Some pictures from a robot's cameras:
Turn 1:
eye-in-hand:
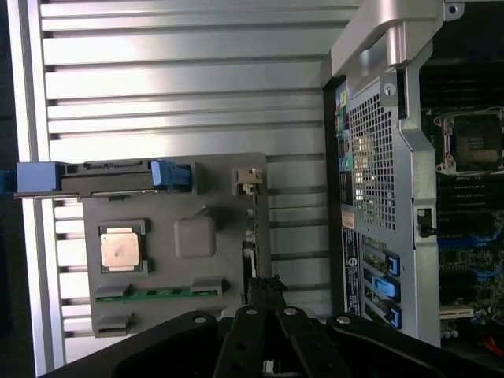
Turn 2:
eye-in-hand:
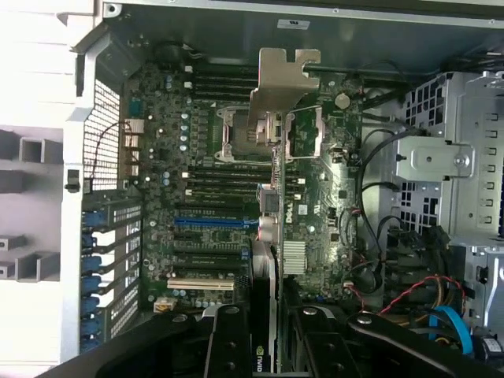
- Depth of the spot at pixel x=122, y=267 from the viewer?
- 34.9 cm
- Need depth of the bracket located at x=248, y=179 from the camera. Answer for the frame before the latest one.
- 24.9 cm
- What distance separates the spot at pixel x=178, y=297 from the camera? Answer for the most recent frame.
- 41.1 cm
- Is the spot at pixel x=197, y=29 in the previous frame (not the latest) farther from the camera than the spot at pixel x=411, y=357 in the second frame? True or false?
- True
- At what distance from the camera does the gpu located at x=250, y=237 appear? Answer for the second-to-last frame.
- 30.4 cm
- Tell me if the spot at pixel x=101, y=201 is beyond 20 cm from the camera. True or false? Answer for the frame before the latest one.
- True
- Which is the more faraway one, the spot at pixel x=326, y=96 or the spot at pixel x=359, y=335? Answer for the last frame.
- The spot at pixel x=326, y=96
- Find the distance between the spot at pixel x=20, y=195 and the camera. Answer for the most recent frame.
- 41.6 cm
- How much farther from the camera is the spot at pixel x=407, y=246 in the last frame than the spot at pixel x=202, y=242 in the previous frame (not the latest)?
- 11.5 cm
